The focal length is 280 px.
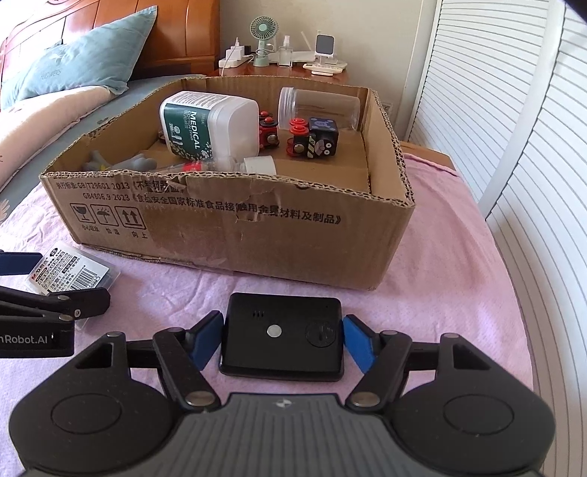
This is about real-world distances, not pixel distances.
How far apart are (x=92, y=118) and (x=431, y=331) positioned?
0.925 m

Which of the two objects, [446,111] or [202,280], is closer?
[202,280]

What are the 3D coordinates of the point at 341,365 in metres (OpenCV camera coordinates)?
(0.026, 0.066, 0.135)

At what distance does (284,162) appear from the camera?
10.00 inches

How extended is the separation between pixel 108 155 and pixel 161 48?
0.987 m

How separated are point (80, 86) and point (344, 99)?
960 millimetres

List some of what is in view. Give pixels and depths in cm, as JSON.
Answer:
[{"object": "cotton swab tub", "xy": [203, 125], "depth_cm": 20.0}]

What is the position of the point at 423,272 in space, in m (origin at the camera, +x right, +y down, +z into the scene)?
(0.100, 0.025, 0.198)

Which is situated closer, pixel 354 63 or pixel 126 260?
pixel 126 260

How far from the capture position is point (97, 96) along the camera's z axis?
641mm

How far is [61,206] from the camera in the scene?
155 mm

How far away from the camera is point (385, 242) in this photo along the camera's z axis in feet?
0.466

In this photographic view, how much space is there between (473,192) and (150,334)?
0.741 meters

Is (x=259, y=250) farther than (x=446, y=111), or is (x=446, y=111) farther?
(x=446, y=111)

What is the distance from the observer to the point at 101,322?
14.8 cm

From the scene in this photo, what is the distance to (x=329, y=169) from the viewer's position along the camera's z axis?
0.248m

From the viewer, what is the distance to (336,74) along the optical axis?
879 millimetres

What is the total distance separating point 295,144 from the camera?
0.840ft
